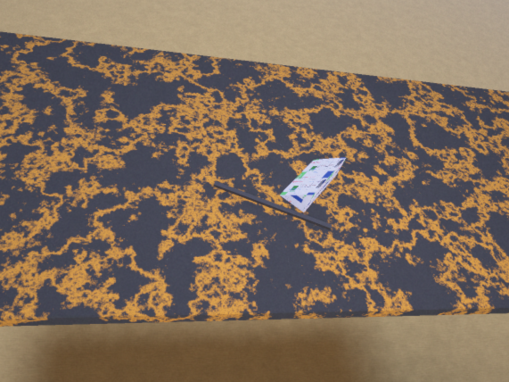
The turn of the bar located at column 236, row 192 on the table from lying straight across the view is 16 deg.
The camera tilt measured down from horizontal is 50 deg.
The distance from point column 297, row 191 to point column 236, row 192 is 113 mm.
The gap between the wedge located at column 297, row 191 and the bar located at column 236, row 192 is 9 mm.
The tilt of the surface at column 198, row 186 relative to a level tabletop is 0 deg.
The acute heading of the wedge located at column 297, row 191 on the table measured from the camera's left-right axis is 54 deg.
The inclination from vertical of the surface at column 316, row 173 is 47 deg.
